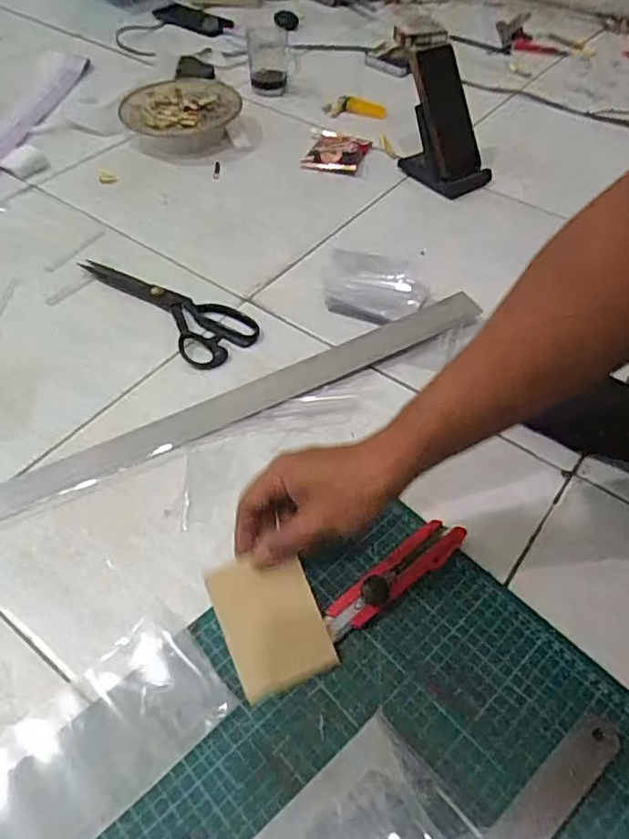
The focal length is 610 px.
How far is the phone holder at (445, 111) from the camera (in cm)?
85.1
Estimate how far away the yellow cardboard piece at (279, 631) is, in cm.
44.4
